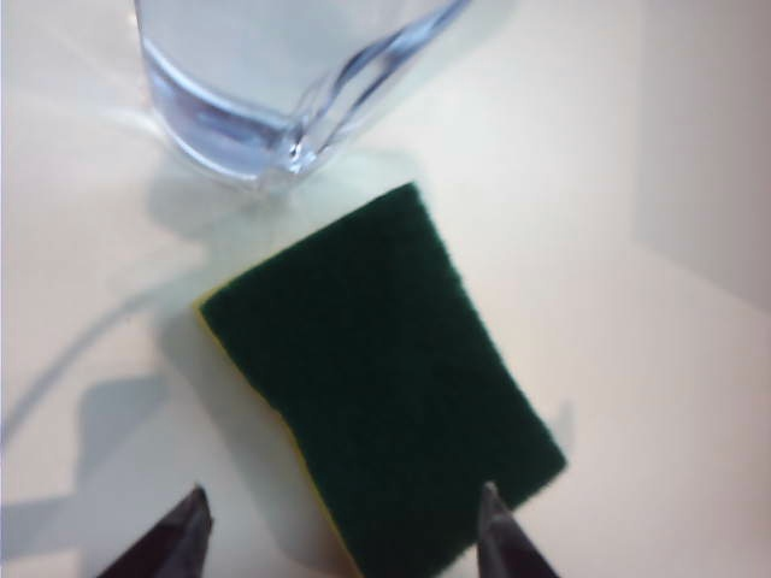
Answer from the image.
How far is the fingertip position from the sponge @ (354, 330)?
59 mm.
